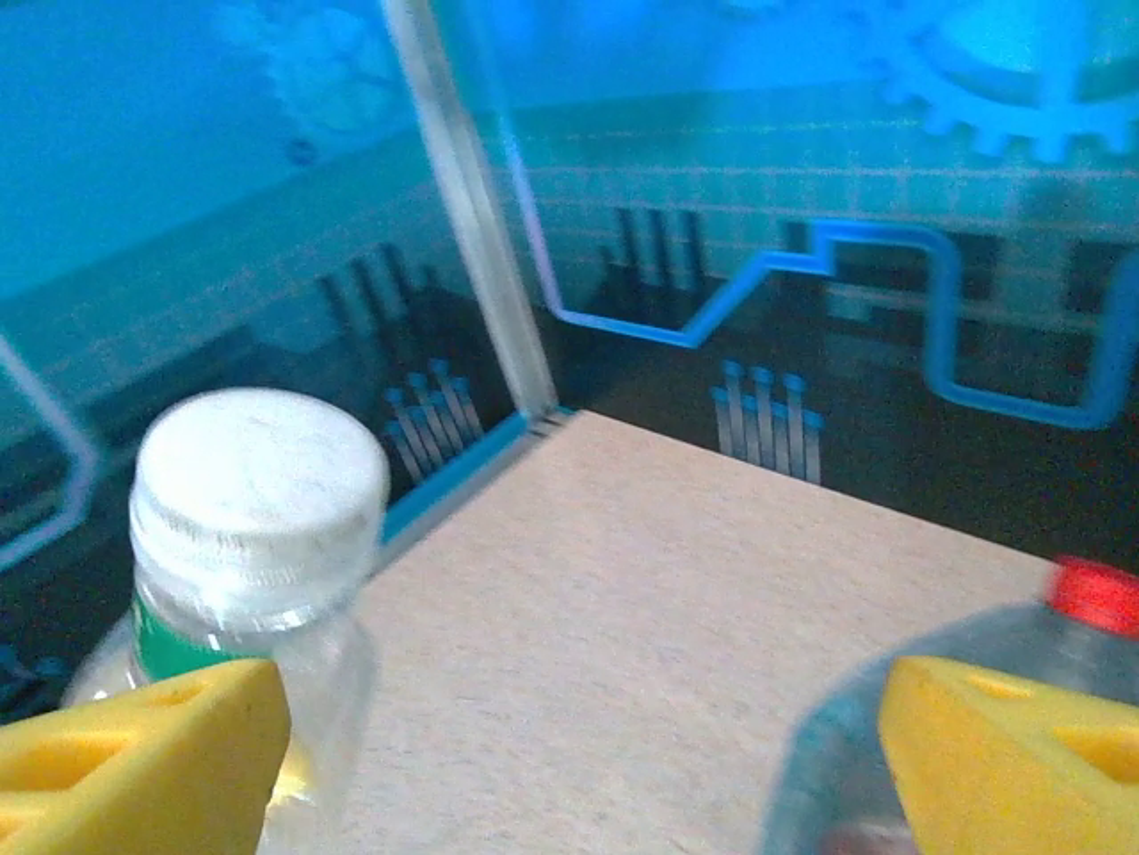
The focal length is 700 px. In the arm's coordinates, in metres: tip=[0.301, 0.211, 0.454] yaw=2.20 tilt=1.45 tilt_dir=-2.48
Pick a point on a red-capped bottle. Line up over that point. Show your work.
Red-capped bottle: at (1090, 597)
Going straight down, the gripper lands: below the image
Offset right in the image ≈ 0.146 m
Offset up in the image ≈ 0.106 m
Image right, in the arm's axes = (cos(yaw), sin(yaw)) = (cos(2.20), sin(2.20)) = (-0.589, 0.808)
Image up, in the arm's axes = (-sin(yaw), cos(yaw)) = (-0.808, -0.589)
Move = offset right * image right + offset up * image up = 0.146 * (-0.589, 0.808) + 0.106 * (-0.808, -0.589) = (-0.172, 0.056) m
Goal = tip + move = (0.301, 0.211) + (-0.172, 0.056) = (0.129, 0.267) m
Length of the move = sqrt((-0.172)^2 + 0.056^2) = 0.181 m
Lined up to begin with (within 0.02 m)? 0.181 >= 0.02, so no
